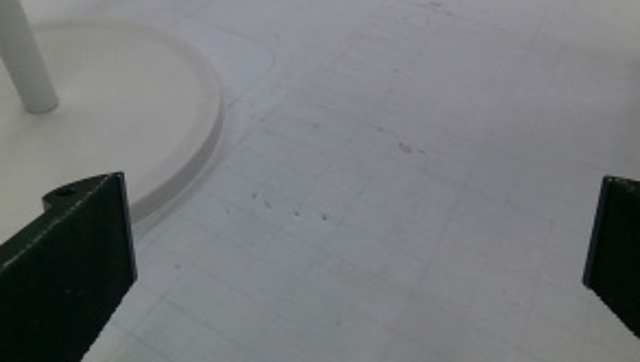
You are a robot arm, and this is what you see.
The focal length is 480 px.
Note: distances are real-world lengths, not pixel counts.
[request] distance from point [3, 258] to point [361, 140]? Tell me briefly.
[reply] Approximately 24.0 centimeters.
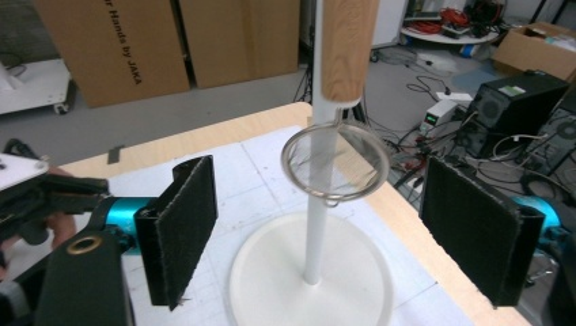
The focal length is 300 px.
[request] distance from point [231, 299] to point [31, 207]? Tell me briefly.
[reply] Approximately 22.8 centimeters.
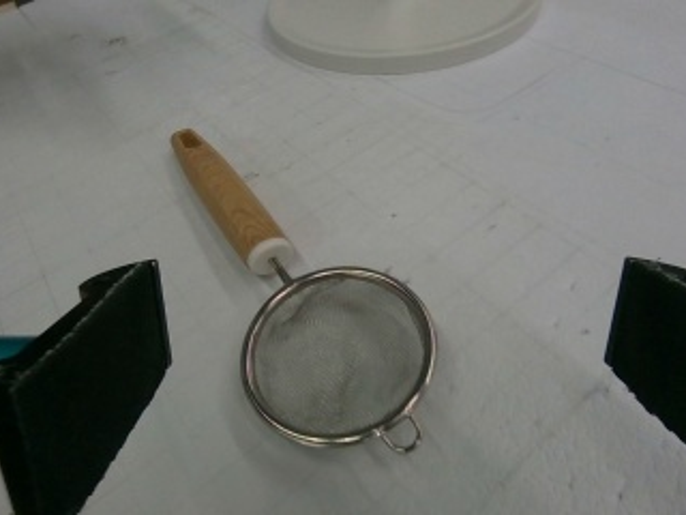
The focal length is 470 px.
[request] distance from point [652, 280] to point [633, 486]? Tell me briefly.
[reply] Approximately 8.9 centimeters.
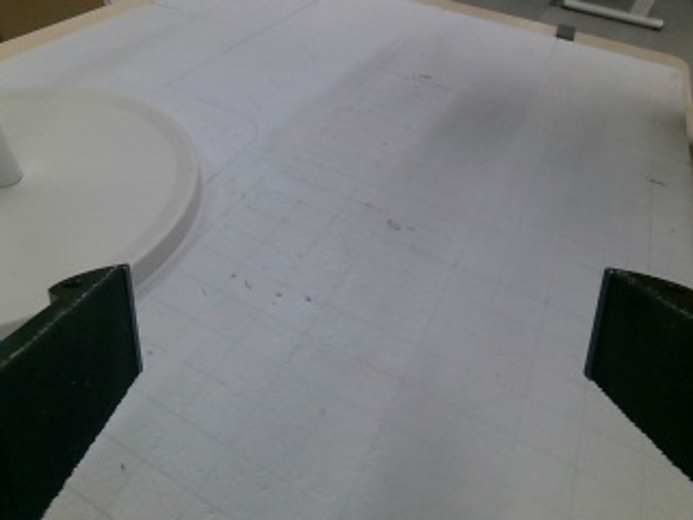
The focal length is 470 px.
[request] distance from point [442, 113] to point [131, 248]? Tell me briefly.
[reply] Approximately 26.4 centimeters.
